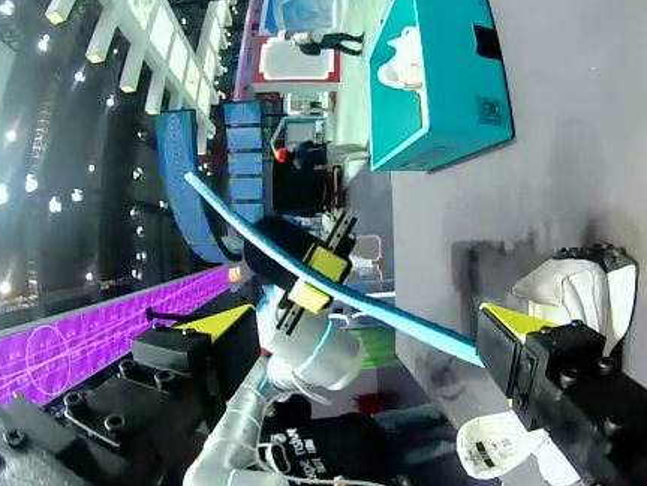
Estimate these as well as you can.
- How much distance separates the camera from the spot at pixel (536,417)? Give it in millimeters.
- 62 mm
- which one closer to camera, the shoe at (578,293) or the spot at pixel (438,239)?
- The shoe at (578,293)
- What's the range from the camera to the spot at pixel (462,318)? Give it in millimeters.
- 588 mm
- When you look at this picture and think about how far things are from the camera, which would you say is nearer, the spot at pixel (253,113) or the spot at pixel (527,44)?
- The spot at pixel (527,44)
